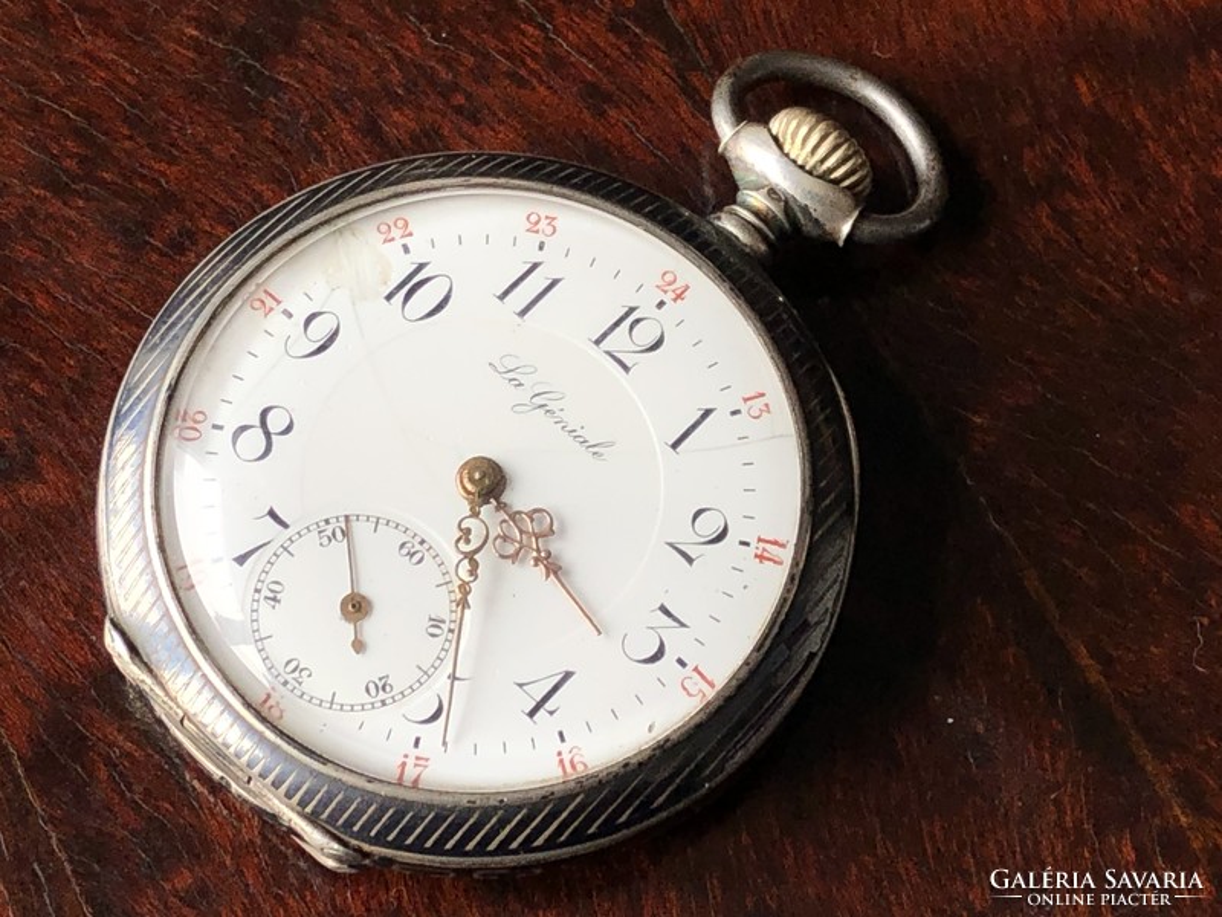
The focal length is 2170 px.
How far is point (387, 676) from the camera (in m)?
0.14
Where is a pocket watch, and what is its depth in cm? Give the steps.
Pixel: (495, 492)
Opposite edges: (184, 743), (929, 138)
Apparent size = √((929 − 184)² + (743 − 138)²) = 960 px
True size ≈ 6.3 cm
Distance from the camera = focal length × true size / apparent size = 2170 × 6.3 / 960 = 14.2 cm
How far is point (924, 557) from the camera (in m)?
0.15
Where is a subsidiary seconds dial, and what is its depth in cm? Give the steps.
Pixel: (353, 612)
Opposite edges: (254, 636), (452, 589)
Apparent size = √((452 − 254)² + (636 − 589)²) = 204 px
True size ≈ 1.3 cm
Distance from the camera = focal length × true size / apparent size = 2170 × 1.3 / 204 = 13.8 cm
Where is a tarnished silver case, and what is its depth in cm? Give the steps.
Pixel: (422, 813)
Opposite edges: (110, 612), (856, 514)
Apparent size = √((856 − 110)² + (612 − 514)²) = 752 px
True size ≈ 4.9 cm
Distance from the camera = focal length × true size / apparent size = 2170 × 4.9 / 752 = 14.1 cm
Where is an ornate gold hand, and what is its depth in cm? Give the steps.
Pixel: (469, 547)
Opposite edges: (442, 746), (481, 456)
Apparent size = √((481 − 442)² + (746 − 456)²) = 293 px
True size ≈ 1.9 cm
Distance from the camera = focal length × true size / apparent size = 2170 × 1.9 / 293 = 14.1 cm
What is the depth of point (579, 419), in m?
0.15
